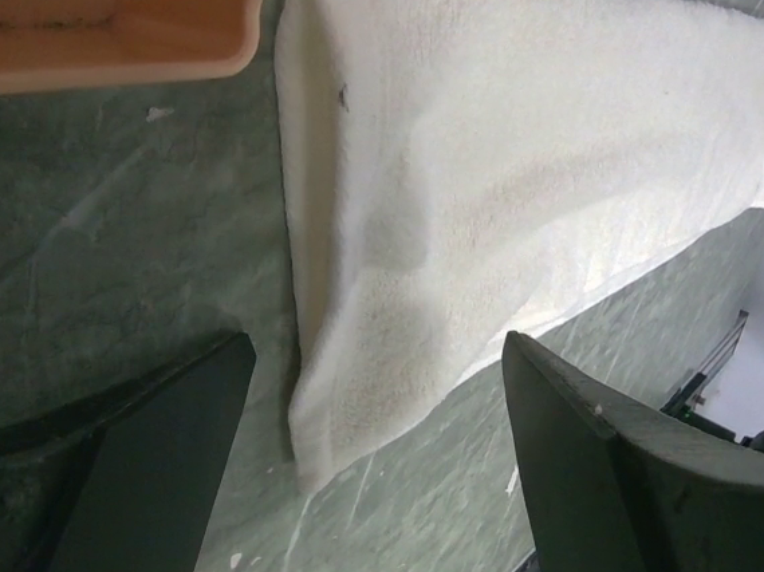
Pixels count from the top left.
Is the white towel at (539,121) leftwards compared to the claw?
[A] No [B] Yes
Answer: [A] No
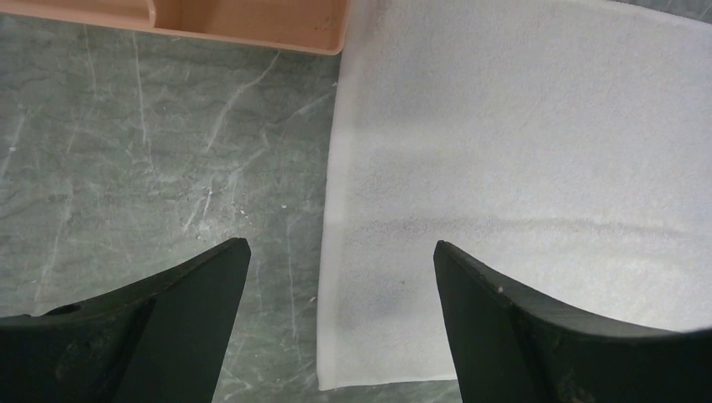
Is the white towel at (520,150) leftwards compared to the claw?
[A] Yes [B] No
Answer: [B] No
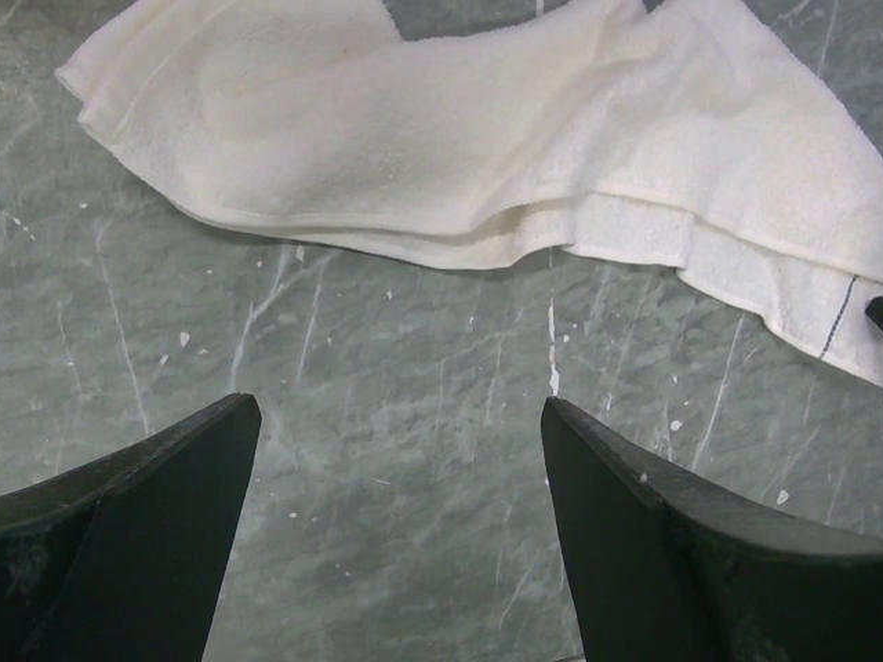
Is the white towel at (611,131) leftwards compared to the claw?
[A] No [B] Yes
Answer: [A] No
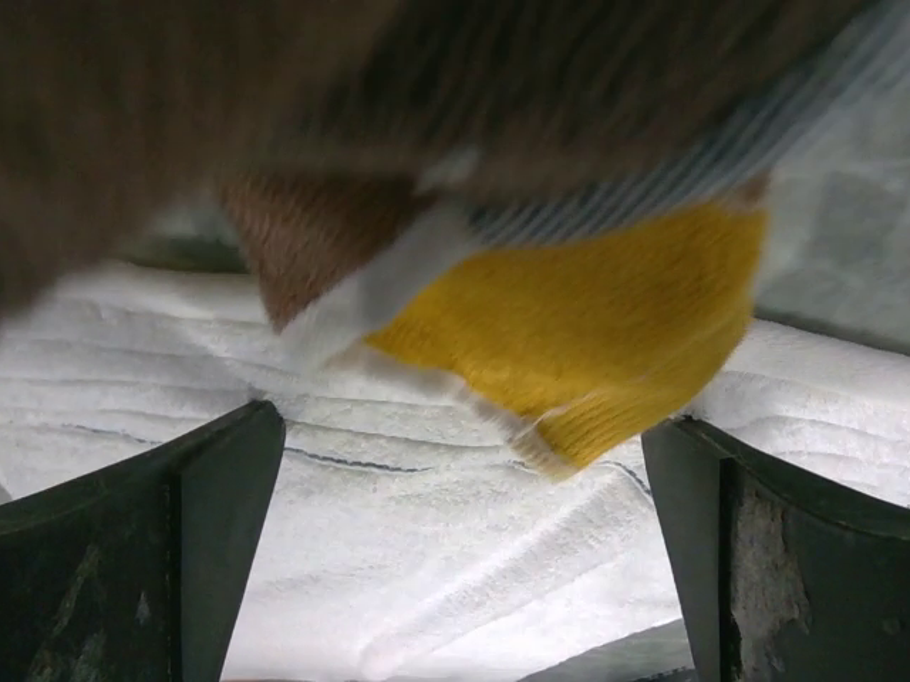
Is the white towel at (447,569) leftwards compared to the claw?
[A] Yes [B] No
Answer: [A] Yes
